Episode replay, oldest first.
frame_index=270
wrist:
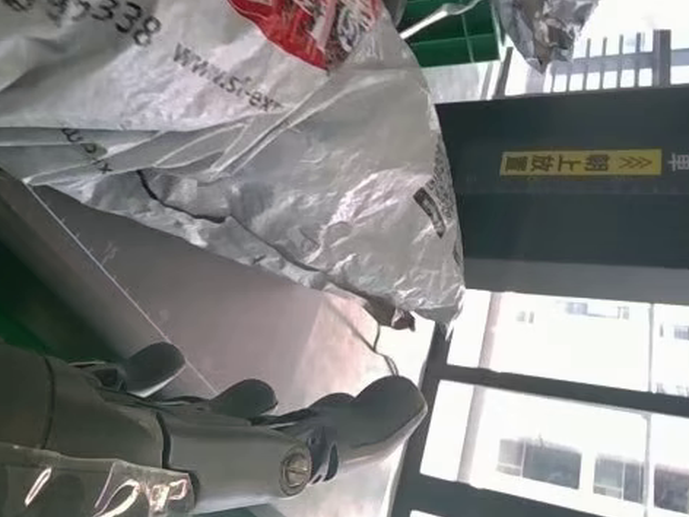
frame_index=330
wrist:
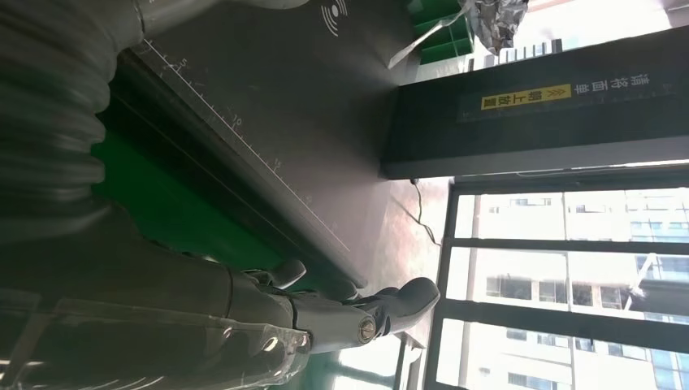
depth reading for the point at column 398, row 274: 508 millimeters
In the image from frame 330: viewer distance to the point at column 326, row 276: 350 millimeters
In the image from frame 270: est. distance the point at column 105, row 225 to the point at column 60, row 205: 25 millimeters
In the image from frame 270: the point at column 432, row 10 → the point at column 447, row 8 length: 12 millimeters
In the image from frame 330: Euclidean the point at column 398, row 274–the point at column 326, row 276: 188 millimeters
